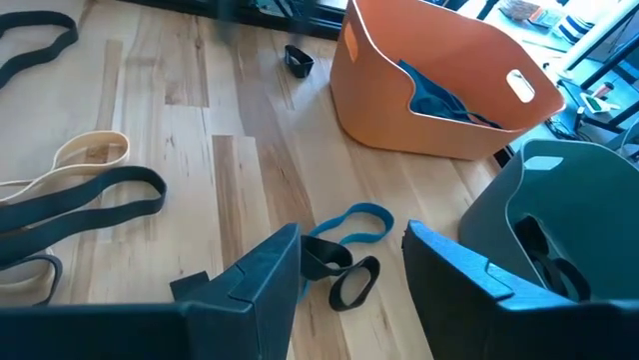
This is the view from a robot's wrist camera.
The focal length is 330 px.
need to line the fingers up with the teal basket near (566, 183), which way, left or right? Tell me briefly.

Right, that's it.

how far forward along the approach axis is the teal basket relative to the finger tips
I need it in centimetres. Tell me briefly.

I'd say 26.0 centimetres.

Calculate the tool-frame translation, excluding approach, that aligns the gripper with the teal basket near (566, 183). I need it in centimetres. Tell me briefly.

Shift 27.4 centimetres to the right and 8.2 centimetres down.

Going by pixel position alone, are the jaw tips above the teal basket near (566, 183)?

No.

